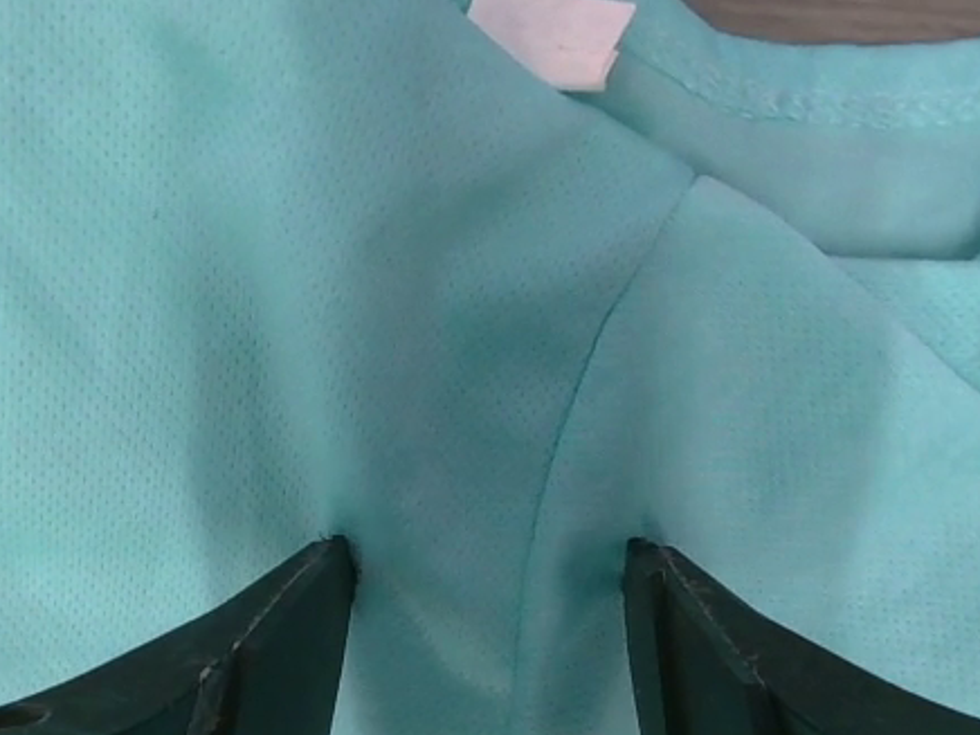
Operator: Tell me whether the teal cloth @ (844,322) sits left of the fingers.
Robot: No.
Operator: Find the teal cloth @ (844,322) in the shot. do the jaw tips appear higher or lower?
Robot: Lower.
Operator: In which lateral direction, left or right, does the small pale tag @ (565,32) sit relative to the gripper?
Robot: Right.
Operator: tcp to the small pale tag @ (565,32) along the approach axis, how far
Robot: 5.7 cm.
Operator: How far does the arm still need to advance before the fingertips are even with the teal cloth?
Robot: 2.8 cm.
